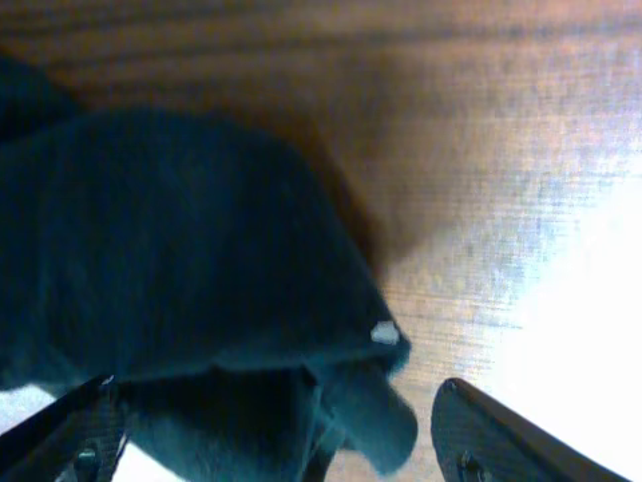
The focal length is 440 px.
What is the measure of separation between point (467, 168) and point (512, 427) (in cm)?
6.2

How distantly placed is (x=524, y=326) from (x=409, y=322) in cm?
3.0

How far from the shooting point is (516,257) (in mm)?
117

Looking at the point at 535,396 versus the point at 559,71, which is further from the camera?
the point at 535,396

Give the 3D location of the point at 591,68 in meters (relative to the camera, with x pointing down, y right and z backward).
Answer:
(-0.037, 0.057, -0.098)

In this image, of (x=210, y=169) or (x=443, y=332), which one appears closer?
(x=210, y=169)

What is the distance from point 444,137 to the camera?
11.1cm

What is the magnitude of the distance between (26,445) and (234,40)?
103 mm

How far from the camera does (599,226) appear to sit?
0.358 feet

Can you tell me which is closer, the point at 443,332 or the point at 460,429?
the point at 460,429

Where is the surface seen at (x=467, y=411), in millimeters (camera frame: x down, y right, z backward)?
(31, 27, -83)

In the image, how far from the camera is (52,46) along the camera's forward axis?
131 mm

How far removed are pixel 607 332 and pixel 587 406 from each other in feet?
0.078

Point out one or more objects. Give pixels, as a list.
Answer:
- small white tag (383, 334)

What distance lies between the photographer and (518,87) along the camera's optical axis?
0.103m

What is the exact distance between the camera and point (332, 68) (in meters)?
0.111

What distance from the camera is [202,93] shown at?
12.3cm

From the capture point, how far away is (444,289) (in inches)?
4.94
